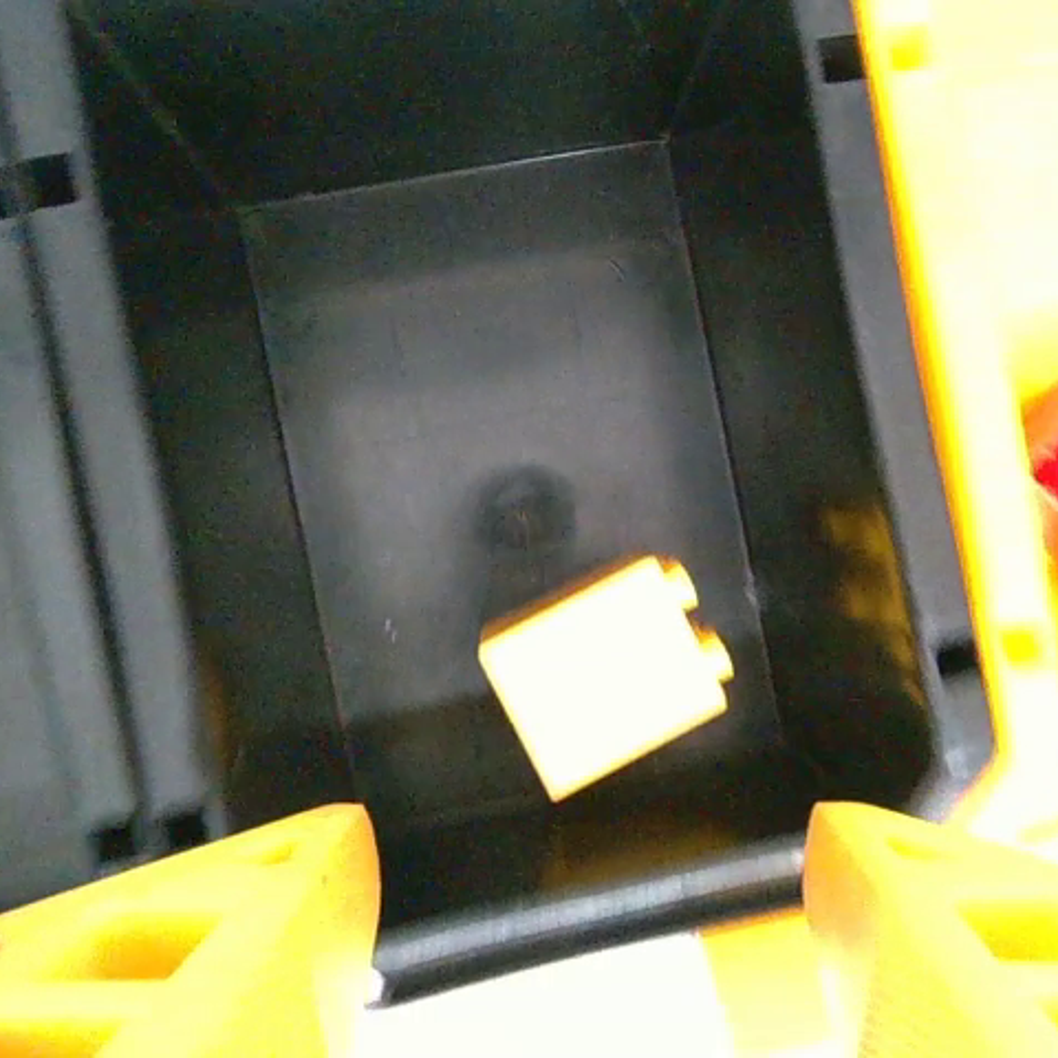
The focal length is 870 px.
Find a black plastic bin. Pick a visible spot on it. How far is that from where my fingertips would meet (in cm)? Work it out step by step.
Where the fingertips would meet: pixel (590, 850), depth ≈ 9.4 cm
Black plastic bin: pixel (510, 292), depth ≈ 19.7 cm
Ahead = object depth - fingertip depth = 19.7 - 9.4 = 10.3 cm
Right of the fingertips ≈ -1.7 cm
Down from the fingertips ≈ -8.8 cm
Distance = √(ahead² + right² + down²) = √(10.3² + (-1.7)² + (-8.8)²) = 13.7 cm
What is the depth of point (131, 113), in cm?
13.7
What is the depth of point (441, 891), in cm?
16.3
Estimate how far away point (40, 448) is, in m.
0.118
